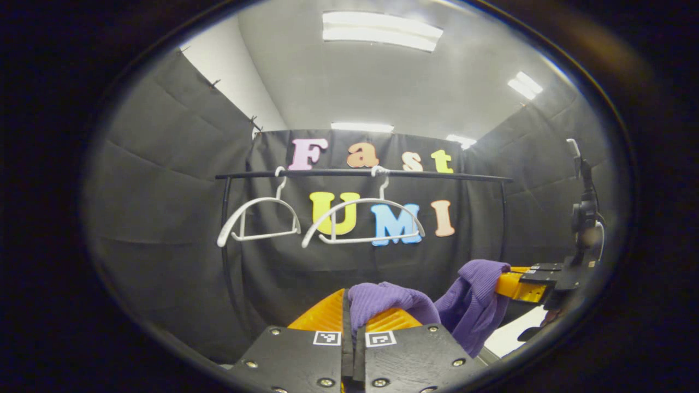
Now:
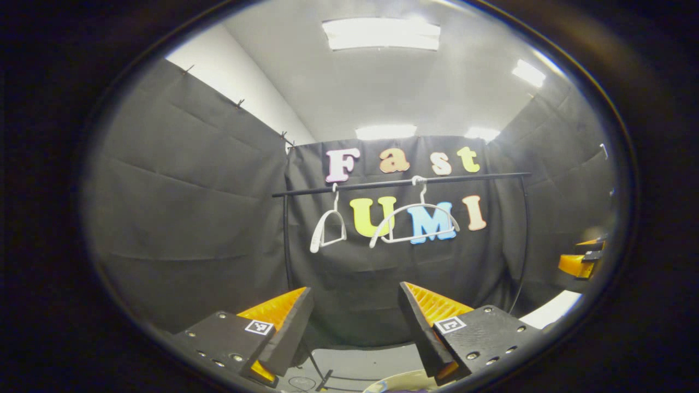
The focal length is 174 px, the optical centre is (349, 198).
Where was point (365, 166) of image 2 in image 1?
[331, 158]
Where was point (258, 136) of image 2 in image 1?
[226, 118]
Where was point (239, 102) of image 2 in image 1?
[214, 82]
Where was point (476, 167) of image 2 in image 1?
[449, 171]
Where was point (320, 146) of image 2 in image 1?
[288, 134]
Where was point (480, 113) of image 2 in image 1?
[463, 120]
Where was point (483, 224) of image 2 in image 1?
[451, 230]
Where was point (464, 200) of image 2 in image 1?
[433, 204]
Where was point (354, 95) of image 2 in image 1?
[335, 88]
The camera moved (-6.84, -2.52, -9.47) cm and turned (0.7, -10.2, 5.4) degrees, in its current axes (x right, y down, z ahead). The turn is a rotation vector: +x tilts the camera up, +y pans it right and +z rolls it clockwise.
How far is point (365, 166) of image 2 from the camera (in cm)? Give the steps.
In image 1: (331, 158)
Lens distortion: small
Without the rotation = (331, 158) rotated by (-0.7, 10.2, -5.4) degrees = (358, 161)
Disparity in x = 358 − 365 = -7 px, too small to triangulate
Depth by eye ≈ 138.5 cm
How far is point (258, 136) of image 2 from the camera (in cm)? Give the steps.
In image 1: (226, 118)
Lens distortion: too large to triangulate
Depth by eye ≈ 118.3 cm
